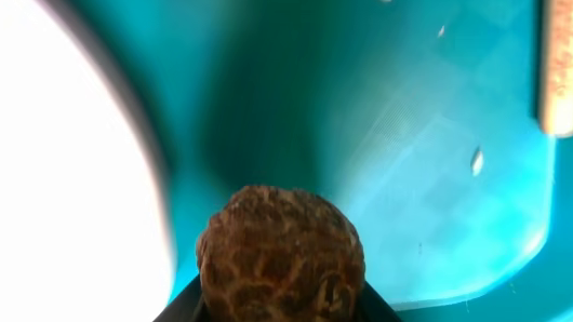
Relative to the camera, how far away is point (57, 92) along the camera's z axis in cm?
9.0

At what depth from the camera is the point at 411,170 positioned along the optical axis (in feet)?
0.325

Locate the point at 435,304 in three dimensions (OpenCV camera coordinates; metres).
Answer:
(0.055, 0.053, 0.130)

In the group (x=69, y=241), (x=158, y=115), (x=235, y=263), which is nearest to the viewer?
(x=235, y=263)

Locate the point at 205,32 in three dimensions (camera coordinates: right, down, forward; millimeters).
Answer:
(-19, -30, 81)

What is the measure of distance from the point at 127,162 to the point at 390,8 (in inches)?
3.15

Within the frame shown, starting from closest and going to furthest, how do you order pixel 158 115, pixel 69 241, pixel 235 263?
pixel 235 263 < pixel 158 115 < pixel 69 241

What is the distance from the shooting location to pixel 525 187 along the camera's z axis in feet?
0.326

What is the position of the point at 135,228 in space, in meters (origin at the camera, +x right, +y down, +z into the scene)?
(-0.050, 0.022, 0.115)

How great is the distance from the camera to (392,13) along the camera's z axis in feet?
0.253

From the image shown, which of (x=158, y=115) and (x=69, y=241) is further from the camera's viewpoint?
(x=69, y=241)

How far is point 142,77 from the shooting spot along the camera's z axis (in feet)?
0.290

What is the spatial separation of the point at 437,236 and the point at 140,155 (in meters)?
0.093

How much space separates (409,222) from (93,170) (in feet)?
0.317

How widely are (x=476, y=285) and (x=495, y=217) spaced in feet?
0.103

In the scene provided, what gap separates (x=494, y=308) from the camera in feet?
0.397

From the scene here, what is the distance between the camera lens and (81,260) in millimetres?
125

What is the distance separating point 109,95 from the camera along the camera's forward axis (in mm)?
89

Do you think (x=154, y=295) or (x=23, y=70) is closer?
(x=23, y=70)

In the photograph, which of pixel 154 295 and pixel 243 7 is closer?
pixel 243 7

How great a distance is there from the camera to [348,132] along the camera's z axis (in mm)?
94

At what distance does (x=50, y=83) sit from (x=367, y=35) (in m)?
0.080
